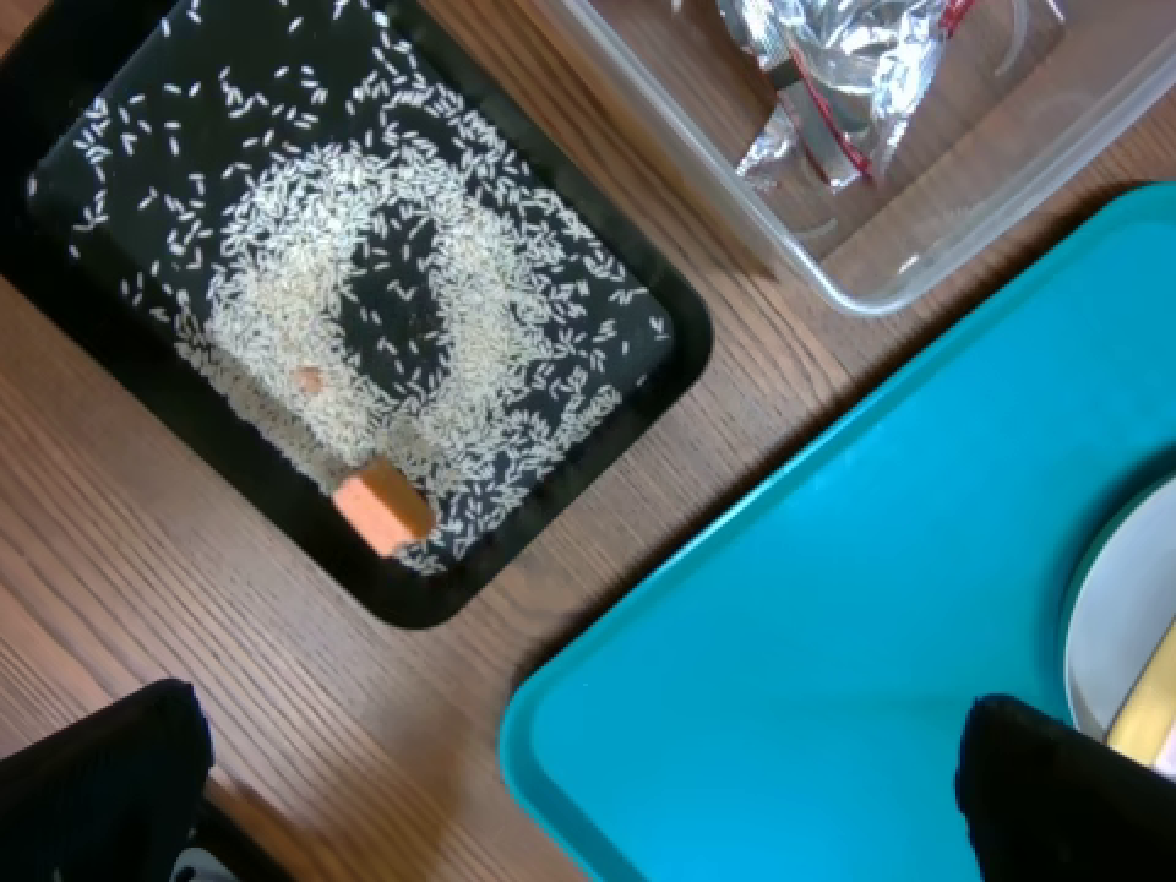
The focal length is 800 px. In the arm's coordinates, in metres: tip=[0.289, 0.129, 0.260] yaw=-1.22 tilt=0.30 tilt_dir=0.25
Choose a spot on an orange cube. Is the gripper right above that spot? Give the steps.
Orange cube: pixel (383, 510)
Where the gripper would land: (566, 426)
Gap right in the image ≈ -0.074 m
Gap up in the image ≈ -0.030 m
Image right, in the arm's axes = (cos(yaw), sin(yaw)) = (cos(-1.22), sin(-1.22)) = (0.344, -0.939)
Image up, in the arm's axes = (-sin(yaw), cos(yaw)) = (0.939, 0.344)
Move = gap right * image right + gap up * image up = -0.074 * (0.344, -0.939) + (-0.030) * (0.939, 0.344) = (-0.054, 0.059) m
New position = tip + move = (0.289, 0.129) + (-0.054, 0.059) = (0.235, 0.188) m
Distance to move = sqrt((-0.054)^2 + 0.059^2) = 0.080 m
Lined up (within 0.02 m)? 0.080 >= 0.02, so no
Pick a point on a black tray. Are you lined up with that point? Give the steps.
Black tray: pixel (74, 50)
Where the gripper would land: (566, 426)
Gap right in the image ≈ -0.192 m
Gap up in the image ≈ 0.149 m
Image right, in the arm's axes = (cos(yaw), sin(yaw)) = (cos(-1.22), sin(-1.22)) = (0.344, -0.939)
Image up, in the arm's axes = (-sin(yaw), cos(yaw)) = (0.939, 0.344)
Move = gap right * image right + gap up * image up = -0.192 * (0.344, -0.939) + 0.149 * (0.939, 0.344) = (0.074, 0.232) m
New position = tip + move = (0.289, 0.129) + (0.074, 0.232) = (0.363, 0.361) m
Distance to move = sqrt(0.074^2 + 0.232^2) = 0.244 m
Lined up (within 0.02 m)? 0.244 >= 0.02, so no
